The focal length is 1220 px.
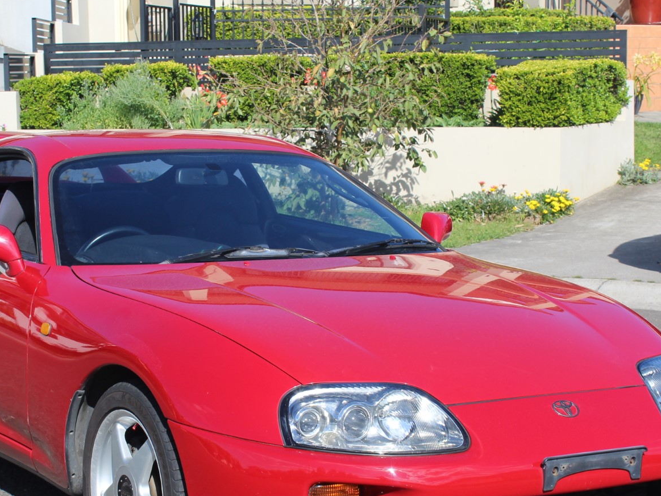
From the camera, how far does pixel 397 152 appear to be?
14.2m

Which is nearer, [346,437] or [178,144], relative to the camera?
[346,437]

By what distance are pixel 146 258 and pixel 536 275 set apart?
5.04 feet

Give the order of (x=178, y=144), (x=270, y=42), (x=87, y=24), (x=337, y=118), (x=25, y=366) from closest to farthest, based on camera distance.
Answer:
(x=25, y=366), (x=178, y=144), (x=337, y=118), (x=270, y=42), (x=87, y=24)

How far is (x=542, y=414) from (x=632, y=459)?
29cm

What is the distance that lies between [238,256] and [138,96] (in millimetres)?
11456

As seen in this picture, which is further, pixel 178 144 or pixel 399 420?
pixel 178 144

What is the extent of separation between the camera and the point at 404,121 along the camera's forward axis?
12952 mm

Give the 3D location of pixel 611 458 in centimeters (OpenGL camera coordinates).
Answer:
(80, -59, -348)

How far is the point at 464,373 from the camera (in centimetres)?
358

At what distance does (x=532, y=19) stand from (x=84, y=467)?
54.9 ft

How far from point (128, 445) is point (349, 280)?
0.97m

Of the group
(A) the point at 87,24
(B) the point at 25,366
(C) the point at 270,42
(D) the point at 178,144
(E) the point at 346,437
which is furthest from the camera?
(A) the point at 87,24

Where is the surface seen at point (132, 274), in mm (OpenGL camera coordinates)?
(-701, -93, -4289)

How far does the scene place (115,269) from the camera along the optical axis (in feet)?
14.3

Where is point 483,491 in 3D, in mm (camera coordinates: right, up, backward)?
(417, -661, -3324)

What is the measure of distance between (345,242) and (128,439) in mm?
1444

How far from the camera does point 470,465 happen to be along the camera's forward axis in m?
3.33

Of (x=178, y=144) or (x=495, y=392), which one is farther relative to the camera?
(x=178, y=144)

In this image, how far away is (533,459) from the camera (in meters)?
3.38

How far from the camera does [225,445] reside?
339 centimetres

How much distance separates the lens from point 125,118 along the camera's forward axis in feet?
51.9

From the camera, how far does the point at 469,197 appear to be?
13633 millimetres
